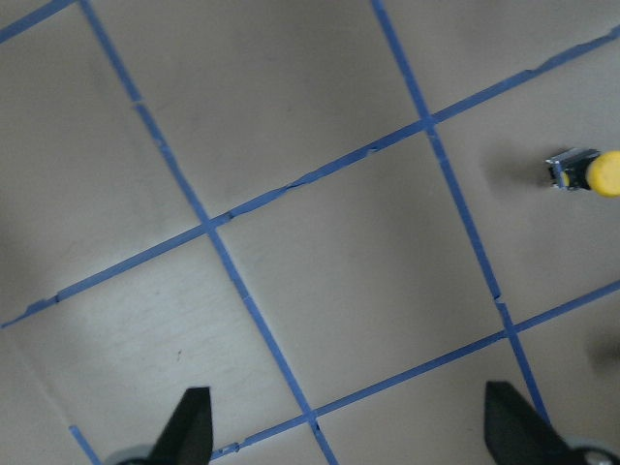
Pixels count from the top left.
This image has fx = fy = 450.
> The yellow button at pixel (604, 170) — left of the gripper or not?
Nope
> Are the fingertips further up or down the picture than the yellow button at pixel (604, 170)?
The fingertips are further down in the picture.
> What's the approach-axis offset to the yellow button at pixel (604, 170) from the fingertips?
Looks like 226 millimeters.
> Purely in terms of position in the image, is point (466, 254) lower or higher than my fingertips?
Point (466, 254) is higher in the image.
